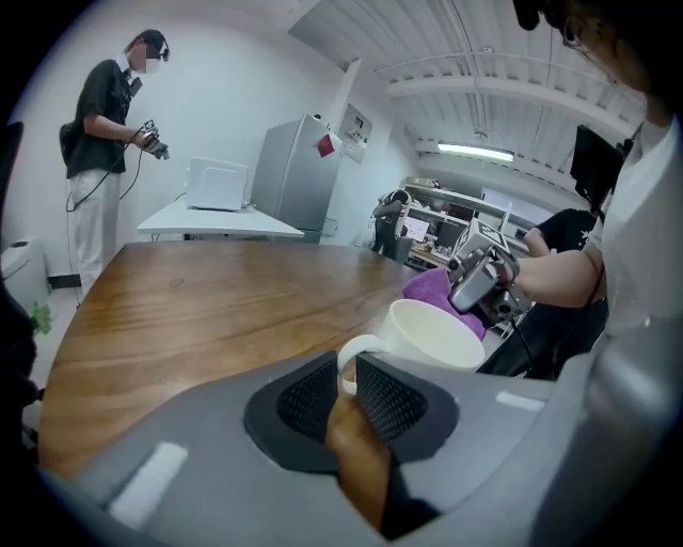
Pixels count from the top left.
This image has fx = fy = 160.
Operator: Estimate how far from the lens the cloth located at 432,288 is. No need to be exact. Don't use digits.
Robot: One hundred sixty-two millimetres.
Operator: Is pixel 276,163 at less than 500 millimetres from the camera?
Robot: No.
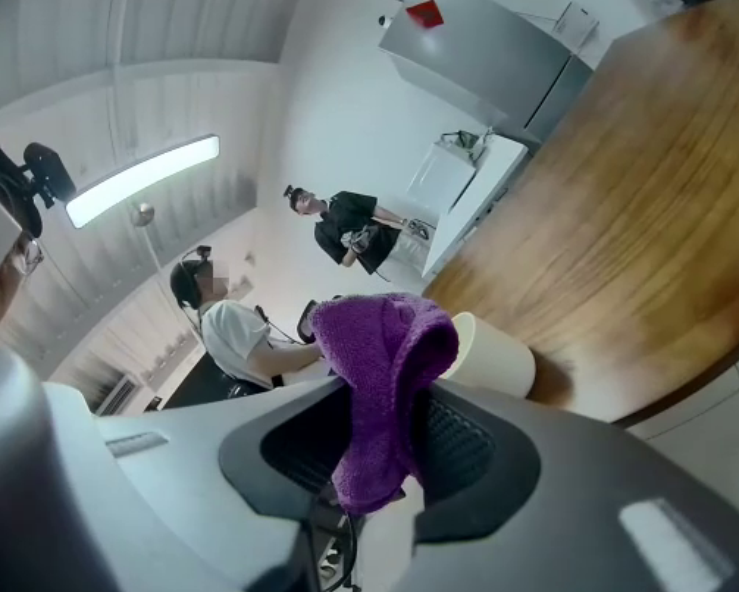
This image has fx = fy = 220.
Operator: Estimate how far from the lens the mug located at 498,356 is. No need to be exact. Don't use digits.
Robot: Two hundred thirteen millimetres.
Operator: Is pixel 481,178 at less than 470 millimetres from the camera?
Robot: No.
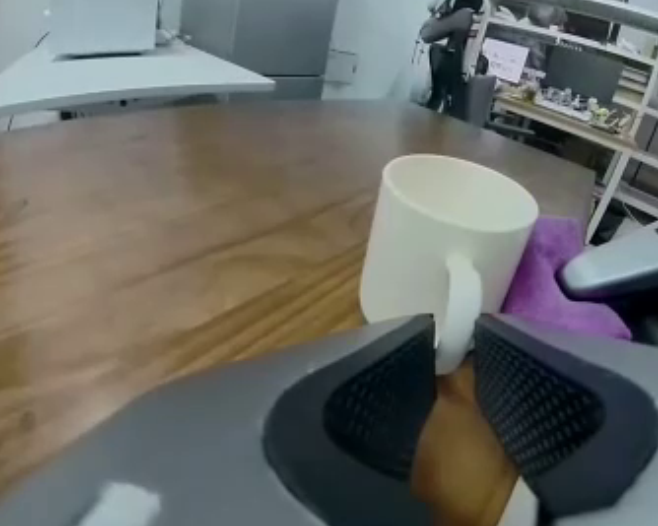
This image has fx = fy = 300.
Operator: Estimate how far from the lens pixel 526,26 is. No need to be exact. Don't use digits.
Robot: One thousand nine hundred seventy millimetres.
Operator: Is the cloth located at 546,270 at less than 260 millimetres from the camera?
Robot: Yes.
